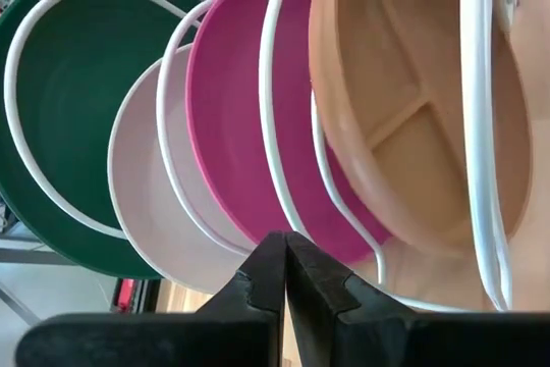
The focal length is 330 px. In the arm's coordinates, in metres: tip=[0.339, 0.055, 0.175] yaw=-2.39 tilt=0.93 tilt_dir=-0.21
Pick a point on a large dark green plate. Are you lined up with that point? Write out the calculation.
Large dark green plate: pixel (96, 42)
Spot straight below the gripper: (419, 282)
Gap right in the image ≈ -0.137 m
Gap up in the image ≈ 0.154 m
Image right, in the arm's axes = (cos(yaw), sin(yaw)) = (cos(-2.39), sin(-2.39)) = (-0.731, -0.683)
Image up, in the arm's axes = (-sin(yaw), cos(yaw)) = (0.683, -0.731)
Move = gap right * image right + gap up * image up = -0.137 * (-0.731, -0.683) + 0.154 * (0.683, -0.731) = (0.205, -0.019) m
Target = tip + move = (0.339, 0.055) + (0.205, -0.019) = (0.544, 0.036) m
Distance to move = sqrt(0.205^2 + (-0.019)^2) = 0.206 m
Lined up (within 0.02 m)? 0.206 >= 0.02, so no
